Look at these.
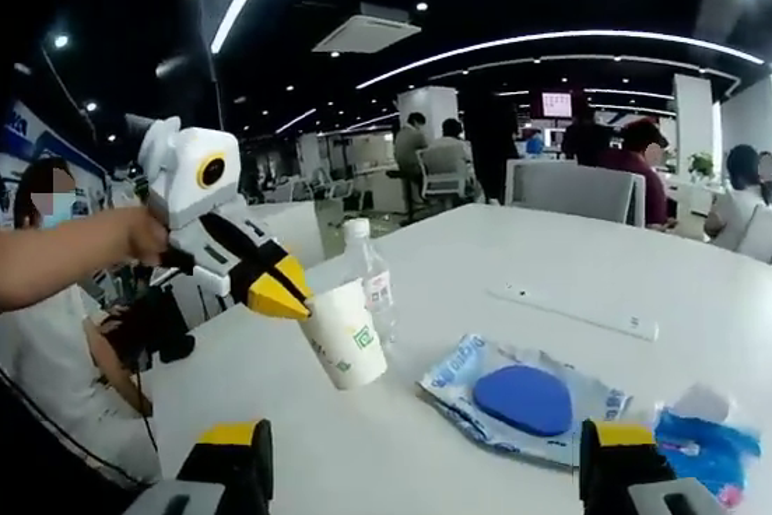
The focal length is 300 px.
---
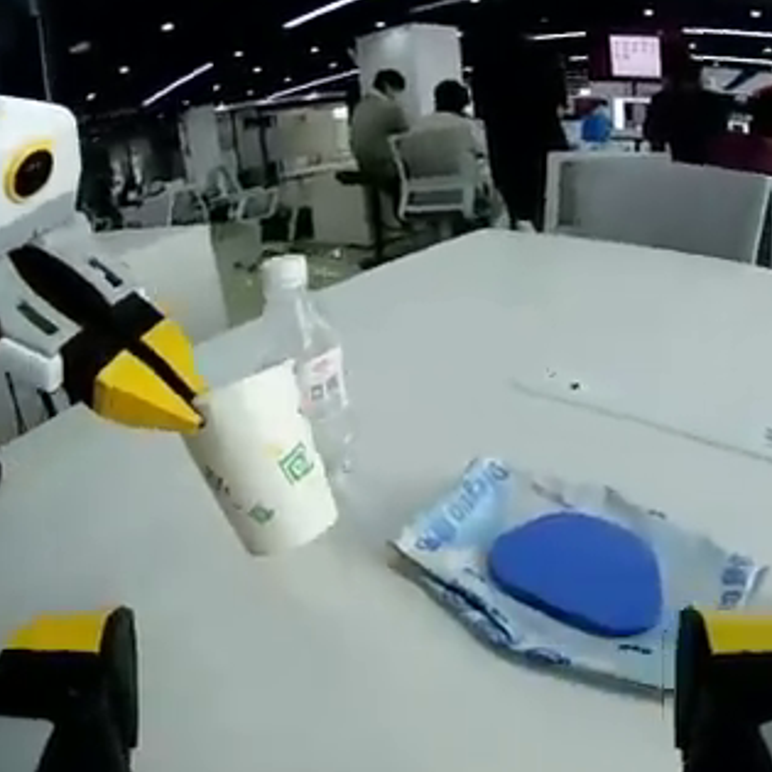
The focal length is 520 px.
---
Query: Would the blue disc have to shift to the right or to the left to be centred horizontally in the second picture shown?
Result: Left
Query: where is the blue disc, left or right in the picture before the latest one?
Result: Right
